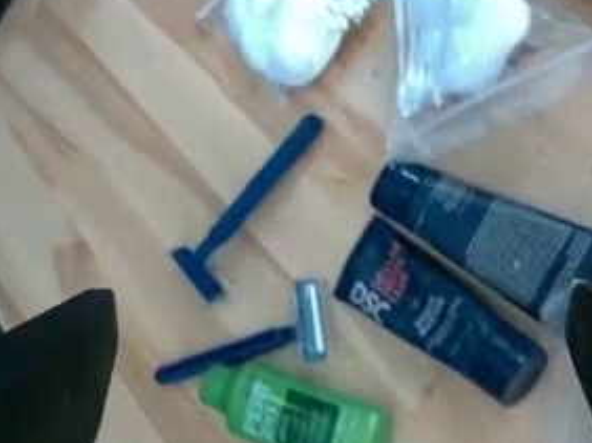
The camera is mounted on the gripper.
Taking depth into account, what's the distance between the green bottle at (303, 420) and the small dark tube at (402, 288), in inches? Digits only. 2.9
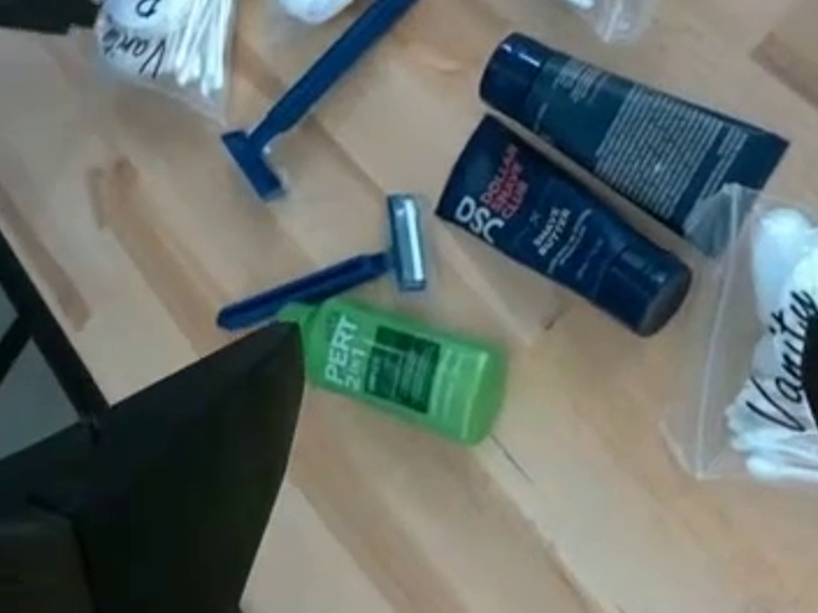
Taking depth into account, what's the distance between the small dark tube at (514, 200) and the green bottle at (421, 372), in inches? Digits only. 2.8
